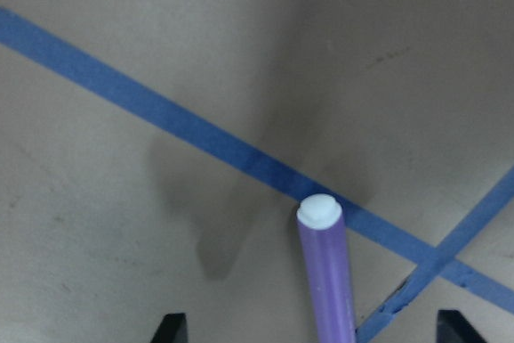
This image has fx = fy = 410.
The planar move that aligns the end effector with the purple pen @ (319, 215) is 0.2 cm to the right and 4.5 cm up.
